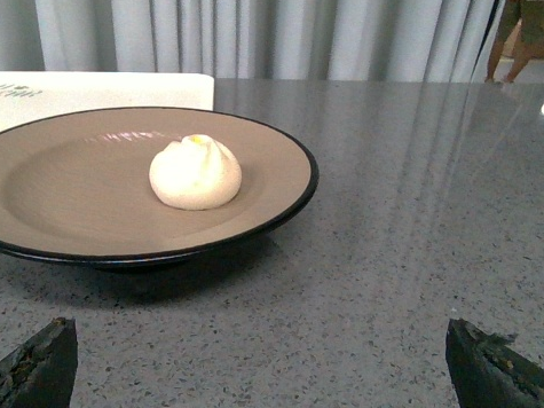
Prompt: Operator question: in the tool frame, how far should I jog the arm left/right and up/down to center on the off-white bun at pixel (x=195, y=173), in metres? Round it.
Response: left by 0.02 and down by 0.04

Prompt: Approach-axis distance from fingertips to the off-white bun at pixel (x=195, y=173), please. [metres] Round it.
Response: 0.17

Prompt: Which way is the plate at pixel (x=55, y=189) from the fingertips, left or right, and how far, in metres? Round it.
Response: left by 0.11

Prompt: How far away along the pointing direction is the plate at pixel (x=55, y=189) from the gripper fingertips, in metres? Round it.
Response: 0.20

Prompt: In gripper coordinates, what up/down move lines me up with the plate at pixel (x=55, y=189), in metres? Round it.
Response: down by 0.06

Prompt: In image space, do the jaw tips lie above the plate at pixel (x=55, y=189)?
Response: no

